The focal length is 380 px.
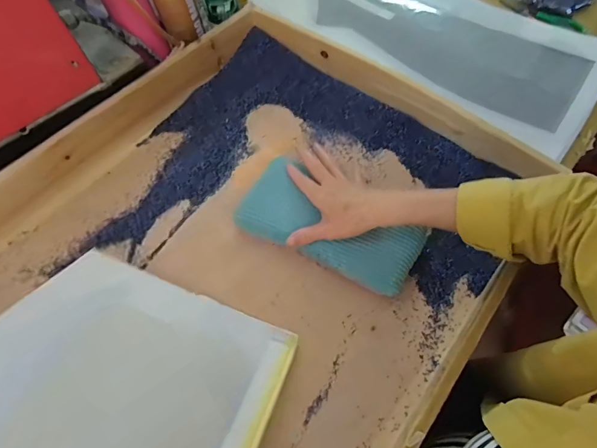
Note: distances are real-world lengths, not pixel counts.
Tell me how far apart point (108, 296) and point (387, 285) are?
0.33m

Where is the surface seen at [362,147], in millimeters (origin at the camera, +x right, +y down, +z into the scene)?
(106, -125, 610)

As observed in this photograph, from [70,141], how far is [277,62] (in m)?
0.36

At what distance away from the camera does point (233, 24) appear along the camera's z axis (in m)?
0.66

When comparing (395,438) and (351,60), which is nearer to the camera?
(395,438)

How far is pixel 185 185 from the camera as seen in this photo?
595 millimetres

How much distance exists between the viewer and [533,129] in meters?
0.55

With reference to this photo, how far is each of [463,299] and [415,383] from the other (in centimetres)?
12.4

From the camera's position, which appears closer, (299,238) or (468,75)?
(299,238)

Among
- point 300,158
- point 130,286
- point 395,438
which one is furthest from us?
point 300,158

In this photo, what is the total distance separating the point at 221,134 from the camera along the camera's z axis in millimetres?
641

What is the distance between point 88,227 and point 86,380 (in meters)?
0.23

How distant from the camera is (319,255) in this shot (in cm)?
48.8

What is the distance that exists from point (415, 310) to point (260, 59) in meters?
0.52

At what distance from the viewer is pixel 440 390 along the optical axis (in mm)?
382

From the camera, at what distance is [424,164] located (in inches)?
22.60

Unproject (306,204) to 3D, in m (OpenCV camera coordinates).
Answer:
(0.012, -0.025, 0.499)

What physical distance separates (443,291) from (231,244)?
0.29 metres

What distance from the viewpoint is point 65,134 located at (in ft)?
1.85

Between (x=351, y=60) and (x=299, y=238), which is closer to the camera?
(x=299, y=238)

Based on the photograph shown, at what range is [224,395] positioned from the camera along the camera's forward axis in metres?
0.40

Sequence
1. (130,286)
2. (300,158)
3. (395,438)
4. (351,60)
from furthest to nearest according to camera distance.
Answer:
(351,60) → (300,158) → (130,286) → (395,438)

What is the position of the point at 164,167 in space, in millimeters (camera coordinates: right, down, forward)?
(-212, -90, 615)
